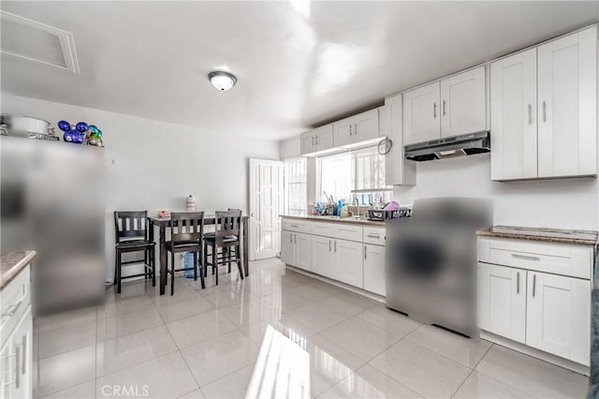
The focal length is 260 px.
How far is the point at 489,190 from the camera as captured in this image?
103 inches

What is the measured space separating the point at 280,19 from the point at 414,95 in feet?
5.86

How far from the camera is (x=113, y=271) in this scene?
3730 millimetres

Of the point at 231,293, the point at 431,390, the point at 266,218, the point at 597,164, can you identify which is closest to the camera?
the point at 431,390

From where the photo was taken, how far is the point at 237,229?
3.83 meters

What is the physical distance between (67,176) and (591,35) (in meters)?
4.61

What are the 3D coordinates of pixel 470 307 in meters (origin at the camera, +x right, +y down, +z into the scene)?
(1.45, 0.92, 2.25)

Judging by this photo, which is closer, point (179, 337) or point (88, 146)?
point (179, 337)

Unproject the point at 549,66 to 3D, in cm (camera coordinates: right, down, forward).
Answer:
(196, -104, 207)

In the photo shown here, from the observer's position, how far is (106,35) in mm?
2006

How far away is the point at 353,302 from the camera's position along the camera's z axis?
3031 millimetres

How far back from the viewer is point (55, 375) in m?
1.78

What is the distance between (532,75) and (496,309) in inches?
75.6

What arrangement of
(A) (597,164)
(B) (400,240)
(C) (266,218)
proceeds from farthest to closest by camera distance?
(C) (266,218), (B) (400,240), (A) (597,164)

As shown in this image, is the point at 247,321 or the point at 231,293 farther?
the point at 231,293

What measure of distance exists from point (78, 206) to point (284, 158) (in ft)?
11.4

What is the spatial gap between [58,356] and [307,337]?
6.22 ft

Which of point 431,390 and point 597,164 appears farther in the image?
point 597,164

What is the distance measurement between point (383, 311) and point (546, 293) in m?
1.36

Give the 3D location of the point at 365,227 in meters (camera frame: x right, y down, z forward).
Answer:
(0.78, 0.32, 3.11)

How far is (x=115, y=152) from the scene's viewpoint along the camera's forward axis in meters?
3.78

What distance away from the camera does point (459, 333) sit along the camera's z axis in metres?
2.31

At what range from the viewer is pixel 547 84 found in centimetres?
208
